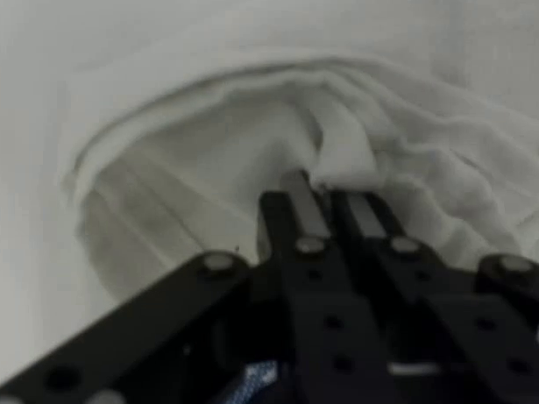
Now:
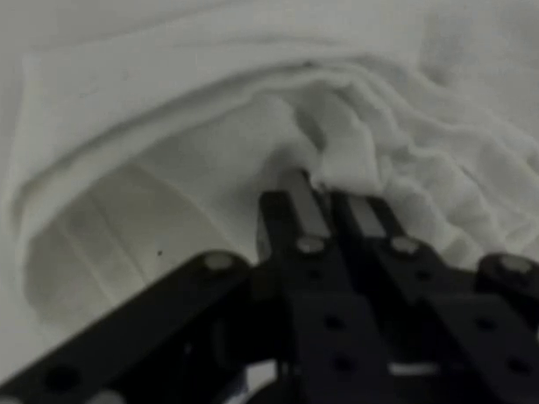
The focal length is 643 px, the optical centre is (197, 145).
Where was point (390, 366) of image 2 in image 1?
on the gripper
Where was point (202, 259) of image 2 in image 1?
on the gripper
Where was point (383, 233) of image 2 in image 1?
on the gripper
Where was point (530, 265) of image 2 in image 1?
on the gripper
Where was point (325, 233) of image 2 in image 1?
on the gripper
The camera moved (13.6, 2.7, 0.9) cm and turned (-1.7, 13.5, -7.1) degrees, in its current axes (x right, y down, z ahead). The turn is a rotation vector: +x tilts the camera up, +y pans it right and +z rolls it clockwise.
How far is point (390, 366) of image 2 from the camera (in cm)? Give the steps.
Same point in image 1: it moves with the camera, so can't triangulate
Estimated depth ≈ 8.9 cm
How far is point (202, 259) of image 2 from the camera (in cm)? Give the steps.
Same point in image 1: it moves with the camera, so can't triangulate
Estimated depth ≈ 12.1 cm
